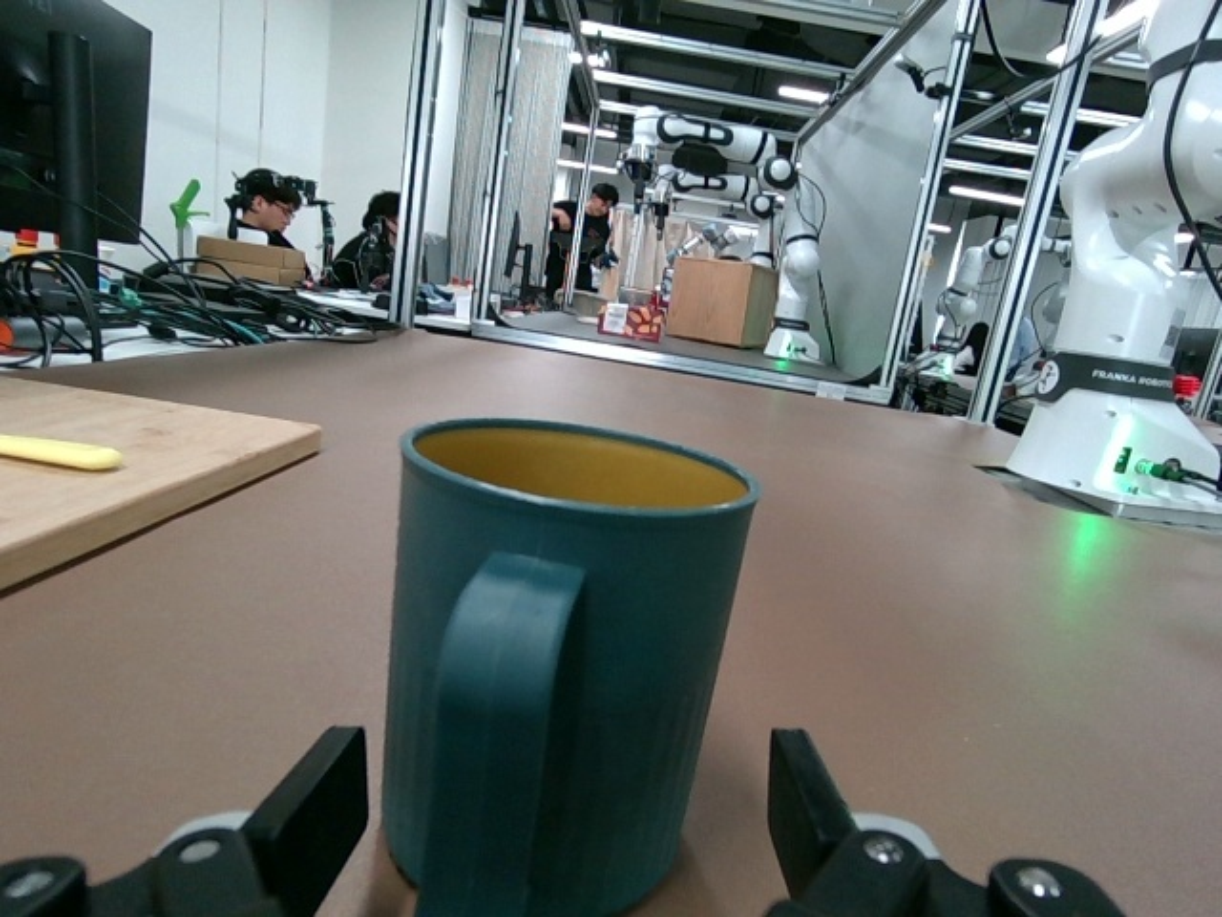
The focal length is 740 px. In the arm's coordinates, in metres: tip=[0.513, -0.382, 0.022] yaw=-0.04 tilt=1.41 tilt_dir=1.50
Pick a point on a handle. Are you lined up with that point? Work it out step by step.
Handle: pixel (503, 640)
Where the gripper would land if it went straight down: (553, 868)
Gap right in the picture ~ -0.014 m
Gap up in the picture ~ -0.039 m, after correcting for the viewing angle (in raw pixels, the point is above the landing spot)
Picture right, in the arm's axes = (cos(yaw), sin(yaw)) = (cos(-0.04), sin(-0.04)) = (0.999, -0.040)
Picture up, in the arm's axes = (-sin(yaw), cos(yaw)) = (0.040, 0.999)
Move = gap right * picture right + gap up * picture up = -0.014 * (0.999, -0.040) + (-0.039) * (0.040, 0.999) = (-0.016, -0.038) m
Goal = tip + move = (0.513, -0.382) + (-0.016, -0.038) = (0.497, -0.420) m
Length of the move = sqrt((-0.016)**2 + (-0.038)**2) = 0.041 m
Lined up (within 0.02 m)? 0.041 >= 0.02, so no
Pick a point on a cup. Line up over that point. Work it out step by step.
Cup: pixel (569, 554)
Where the gripper would land if it went straight down: (553, 868)
Gap right in the picture ~ -0.006 m, after correcting for the viewing angle (in raw pixels, the point is right of the landing spot)
Gap up in the picture ~ -0.021 m, after correcting for the viewing angle (in raw pixels, the point is above the landing spot)
Picture right, in the arm's axes = (cos(yaw), sin(yaw)) = (cos(-0.04), sin(-0.04)) = (0.999, -0.040)
Picture up, in the arm's axes = (-sin(yaw), cos(yaw)) = (0.040, 0.999)
Move = gap right * picture right + gap up * picture up = -0.006 * (0.999, -0.040) + (-0.021) * (0.040, 0.999) = (-0.007, -0.021) m
Goal = tip + move = (0.513, -0.382) + (-0.007, -0.021) = (0.506, -0.403) m
Length of the move = sqrt((-0.007)**2 + (-0.021)**2) = 0.022 m
Lined up before moving (within 0.02 m)? 0.022 >= 0.02, so no
